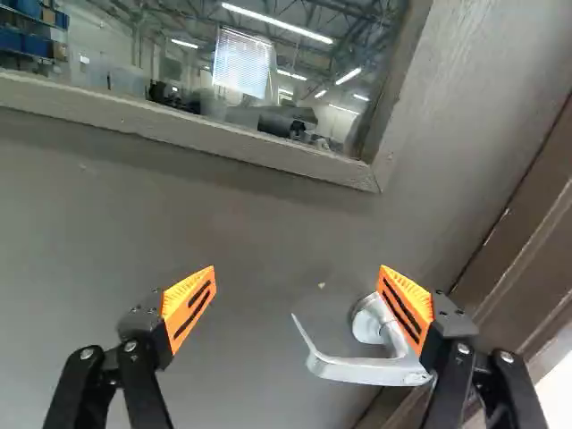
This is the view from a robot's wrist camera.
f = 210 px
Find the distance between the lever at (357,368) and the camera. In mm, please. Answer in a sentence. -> In camera coordinates, the lever at (357,368) has a depth of 187 millimeters.
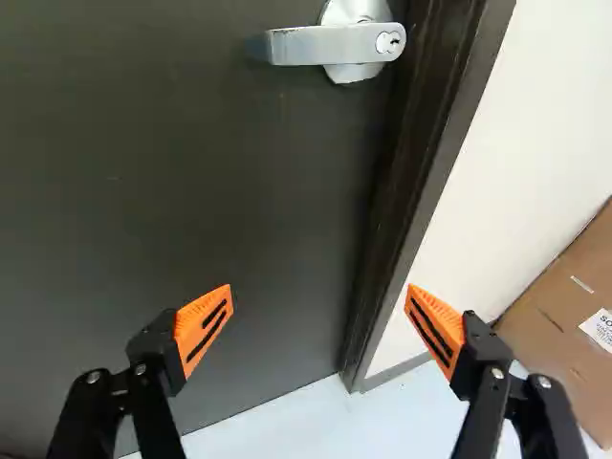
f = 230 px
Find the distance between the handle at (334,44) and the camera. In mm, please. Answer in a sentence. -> In camera coordinates, the handle at (334,44) has a depth of 182 millimeters.
